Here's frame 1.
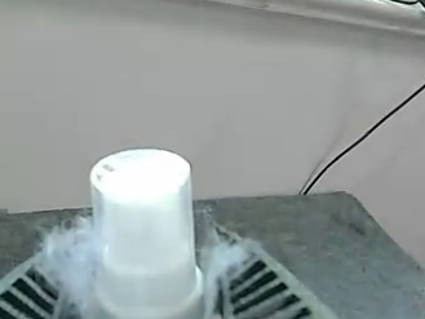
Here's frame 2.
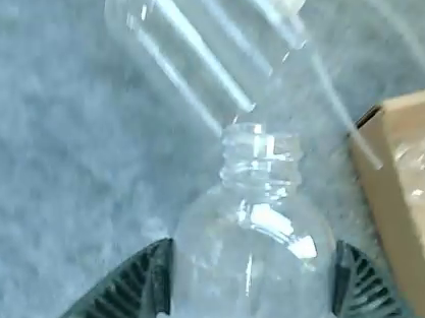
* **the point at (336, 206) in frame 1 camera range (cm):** 76
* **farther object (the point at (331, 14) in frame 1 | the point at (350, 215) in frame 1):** point at (350, 215) in frame 1
